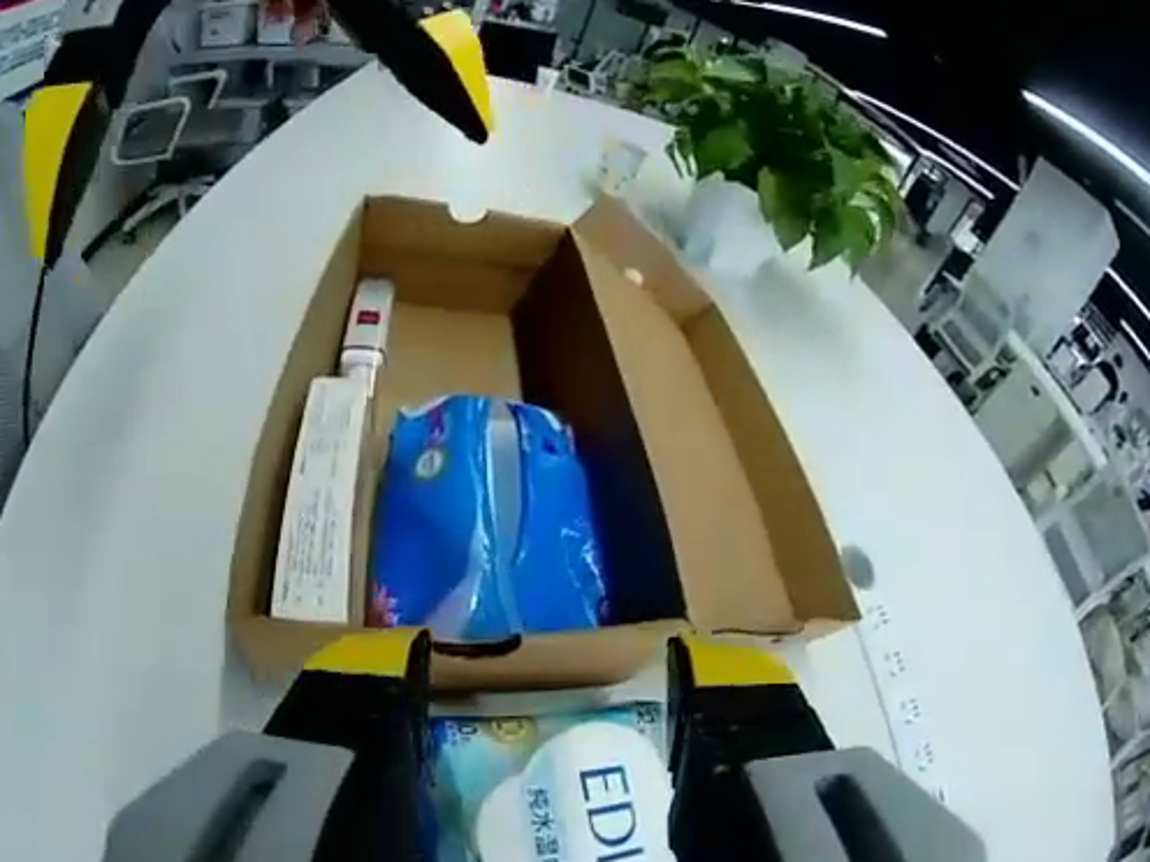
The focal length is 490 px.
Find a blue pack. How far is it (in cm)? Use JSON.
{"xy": [483, 524], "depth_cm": 19.1}
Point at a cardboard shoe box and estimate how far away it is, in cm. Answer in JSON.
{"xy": [580, 320], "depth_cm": 29.2}
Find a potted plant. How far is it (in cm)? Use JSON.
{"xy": [770, 130], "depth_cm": 45.8}
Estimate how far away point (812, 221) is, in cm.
49.7
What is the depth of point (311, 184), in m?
0.480
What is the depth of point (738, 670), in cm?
8.6
